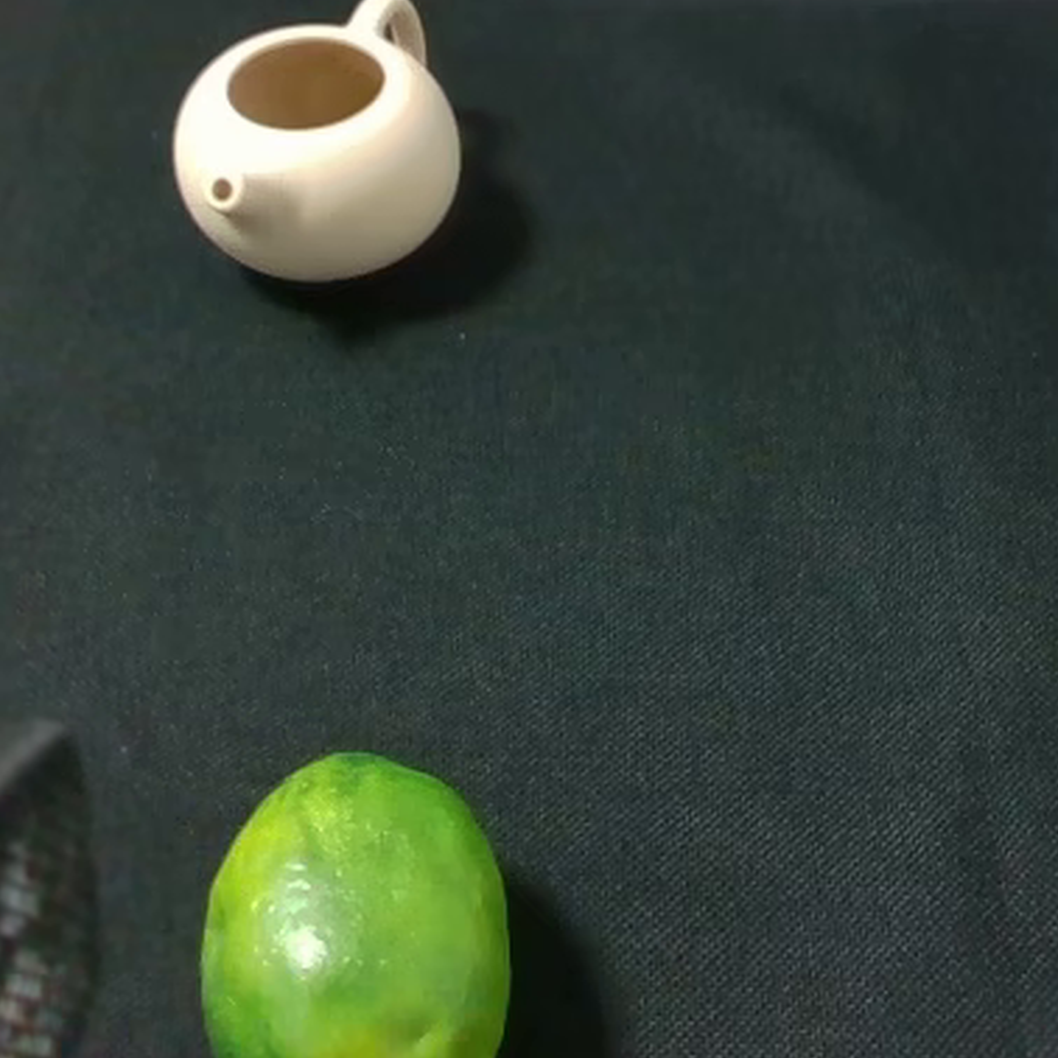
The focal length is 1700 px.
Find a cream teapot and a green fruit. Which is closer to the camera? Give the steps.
Cream teapot: pixel (320, 149), depth ≈ 50.3 cm
Green fruit: pixel (354, 911), depth ≈ 33.8 cm
Depths: 33.8 < 50.3
Closer to the camera: green fruit
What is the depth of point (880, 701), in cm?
44.0
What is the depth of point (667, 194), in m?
0.58
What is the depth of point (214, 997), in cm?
34.4
